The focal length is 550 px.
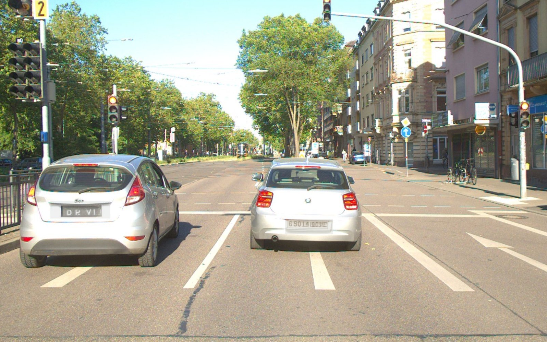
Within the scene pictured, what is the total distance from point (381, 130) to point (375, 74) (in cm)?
817

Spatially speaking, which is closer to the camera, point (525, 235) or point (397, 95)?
point (525, 235)

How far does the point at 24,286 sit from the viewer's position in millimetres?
6538

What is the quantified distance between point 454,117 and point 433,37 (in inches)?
703

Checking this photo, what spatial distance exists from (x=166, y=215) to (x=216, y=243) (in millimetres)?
1314

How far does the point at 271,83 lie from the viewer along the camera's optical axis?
65.4 m

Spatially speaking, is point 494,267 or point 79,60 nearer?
point 494,267

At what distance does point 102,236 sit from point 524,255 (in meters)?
6.28

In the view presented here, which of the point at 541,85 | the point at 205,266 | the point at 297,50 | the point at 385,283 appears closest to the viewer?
the point at 385,283

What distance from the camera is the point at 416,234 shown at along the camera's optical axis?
10556mm

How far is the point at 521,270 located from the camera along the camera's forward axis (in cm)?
740

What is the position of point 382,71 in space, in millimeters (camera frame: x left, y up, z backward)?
(-12134, 10592, -60907)

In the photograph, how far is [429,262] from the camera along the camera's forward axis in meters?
7.88

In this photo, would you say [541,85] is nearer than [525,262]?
No

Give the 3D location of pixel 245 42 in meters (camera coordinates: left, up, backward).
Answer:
(3.52, 15.32, -68.97)

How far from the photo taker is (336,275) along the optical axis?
23.7 ft

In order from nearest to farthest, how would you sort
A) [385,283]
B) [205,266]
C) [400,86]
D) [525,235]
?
1. [385,283]
2. [205,266]
3. [525,235]
4. [400,86]

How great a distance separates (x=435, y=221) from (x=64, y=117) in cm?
6711

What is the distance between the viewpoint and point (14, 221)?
11491mm

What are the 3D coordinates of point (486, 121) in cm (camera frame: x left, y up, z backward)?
(-1111, 244, -2836)

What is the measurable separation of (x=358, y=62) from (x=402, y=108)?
27027mm

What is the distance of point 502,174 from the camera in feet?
92.2

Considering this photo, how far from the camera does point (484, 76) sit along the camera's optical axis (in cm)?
3120
